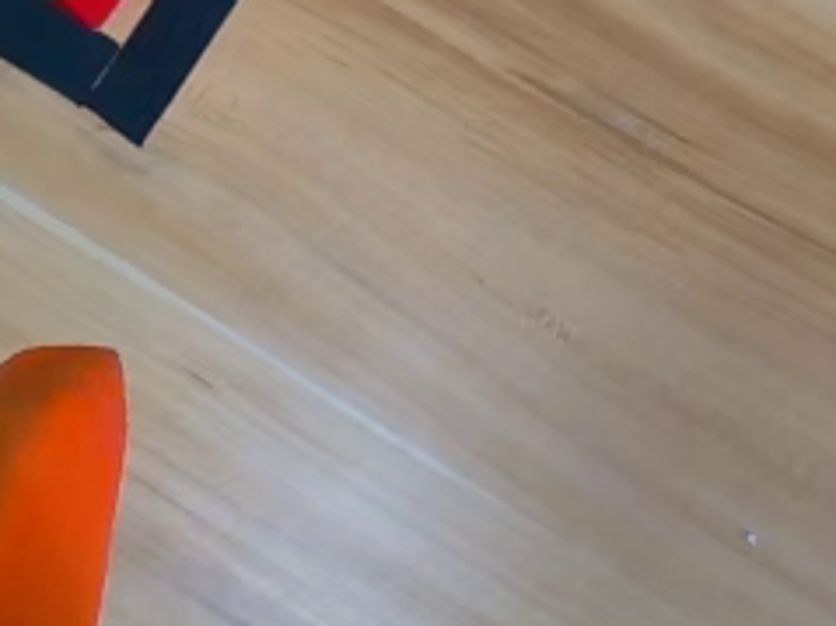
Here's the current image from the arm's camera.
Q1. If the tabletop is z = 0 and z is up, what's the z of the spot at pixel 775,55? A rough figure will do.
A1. Approx. 0 inches

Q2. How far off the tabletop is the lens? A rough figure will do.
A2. Approx. 14 inches

